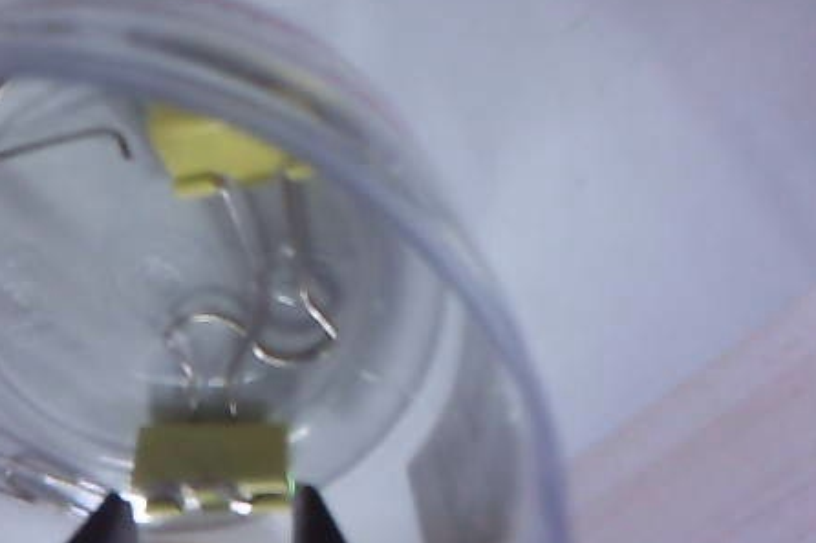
Only counting the approach direction, the yellow clip at pixel [213, 467] is forward of the fingertip plane by 3.5 cm.
The horizontal offset in the image from the tool tip to the yellow clip at pixel [213, 467] is 0.5 cm left.
